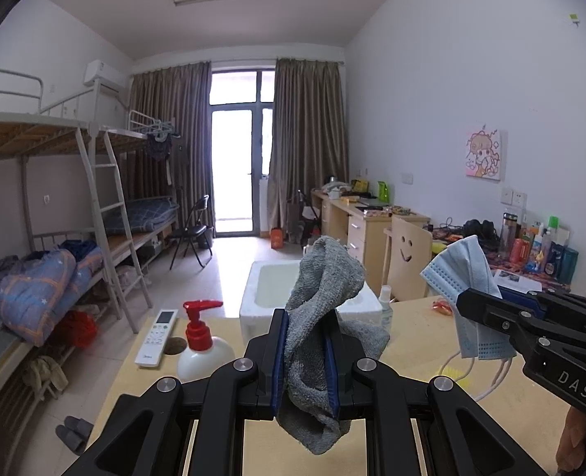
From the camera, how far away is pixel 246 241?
11.640 feet

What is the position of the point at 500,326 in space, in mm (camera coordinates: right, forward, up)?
(114, 98, -47)

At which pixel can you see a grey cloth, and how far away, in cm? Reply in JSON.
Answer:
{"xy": [325, 293], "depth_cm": 9.7}

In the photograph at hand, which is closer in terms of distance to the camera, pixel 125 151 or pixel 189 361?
pixel 189 361

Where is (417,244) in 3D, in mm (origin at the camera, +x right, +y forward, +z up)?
(527, 986, -25)

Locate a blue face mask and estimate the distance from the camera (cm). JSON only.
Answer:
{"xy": [461, 268], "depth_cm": 13.4}

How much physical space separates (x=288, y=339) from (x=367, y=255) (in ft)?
5.640

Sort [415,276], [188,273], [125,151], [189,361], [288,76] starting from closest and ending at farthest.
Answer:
1. [189,361]
2. [415,276]
3. [188,273]
4. [125,151]
5. [288,76]

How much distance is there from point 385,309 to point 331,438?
1.154ft

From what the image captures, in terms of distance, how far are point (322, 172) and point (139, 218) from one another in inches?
98.94

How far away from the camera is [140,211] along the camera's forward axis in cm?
278.4

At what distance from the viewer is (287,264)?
16.72 inches

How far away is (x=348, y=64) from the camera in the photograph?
304.0 cm

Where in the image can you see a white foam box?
(269, 297)

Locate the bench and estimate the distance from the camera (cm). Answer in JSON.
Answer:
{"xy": [228, 326], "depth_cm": 49.6}

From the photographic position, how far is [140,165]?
3.140m

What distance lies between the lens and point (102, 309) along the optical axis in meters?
1.520

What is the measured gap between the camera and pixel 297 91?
3.167m

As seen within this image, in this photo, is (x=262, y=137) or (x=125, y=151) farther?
(x=262, y=137)

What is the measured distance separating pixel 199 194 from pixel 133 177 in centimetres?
111.9

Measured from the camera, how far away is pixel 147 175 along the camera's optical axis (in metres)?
3.200
